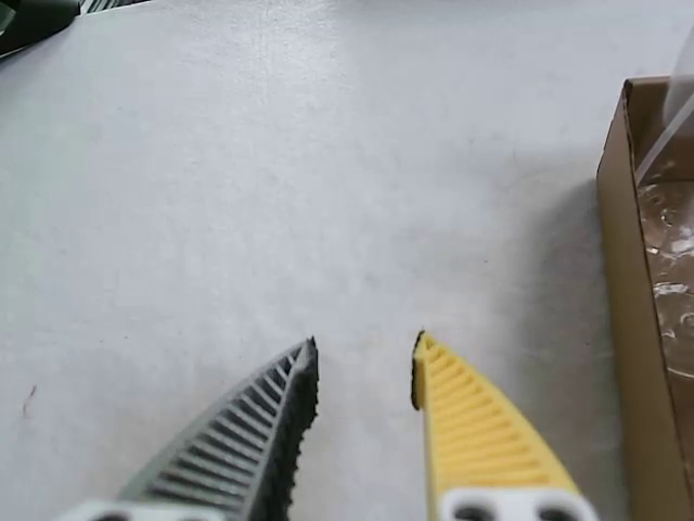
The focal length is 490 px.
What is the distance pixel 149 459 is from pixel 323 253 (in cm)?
11.3

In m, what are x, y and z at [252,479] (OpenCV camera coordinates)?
(-0.017, 0.038, 0.086)

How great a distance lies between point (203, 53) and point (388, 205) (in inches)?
7.97

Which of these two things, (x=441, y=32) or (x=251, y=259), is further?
(x=441, y=32)

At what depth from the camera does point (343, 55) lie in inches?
12.61

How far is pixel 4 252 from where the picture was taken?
0.892 feet

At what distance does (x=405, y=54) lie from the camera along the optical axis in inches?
12.20

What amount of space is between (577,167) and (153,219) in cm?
21.9

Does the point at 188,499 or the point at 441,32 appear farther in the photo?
the point at 441,32

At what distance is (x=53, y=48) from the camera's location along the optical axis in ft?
1.293

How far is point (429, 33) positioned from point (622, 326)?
0.227 meters

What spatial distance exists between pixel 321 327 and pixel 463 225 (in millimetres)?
82

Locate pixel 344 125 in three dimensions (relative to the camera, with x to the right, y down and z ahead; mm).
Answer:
(-2, -79, 283)

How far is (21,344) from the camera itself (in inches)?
9.23

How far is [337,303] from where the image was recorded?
218 mm

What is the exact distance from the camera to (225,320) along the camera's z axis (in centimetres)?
22.3

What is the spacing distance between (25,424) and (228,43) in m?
0.272

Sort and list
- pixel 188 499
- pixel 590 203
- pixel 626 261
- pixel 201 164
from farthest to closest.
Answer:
1. pixel 201 164
2. pixel 590 203
3. pixel 626 261
4. pixel 188 499

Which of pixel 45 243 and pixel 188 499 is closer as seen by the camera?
pixel 188 499

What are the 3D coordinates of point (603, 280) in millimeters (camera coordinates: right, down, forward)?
(105, 8, 203)

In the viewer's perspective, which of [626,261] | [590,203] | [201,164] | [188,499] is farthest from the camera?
[201,164]

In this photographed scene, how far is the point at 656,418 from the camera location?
13.7 centimetres

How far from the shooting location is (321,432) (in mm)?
188
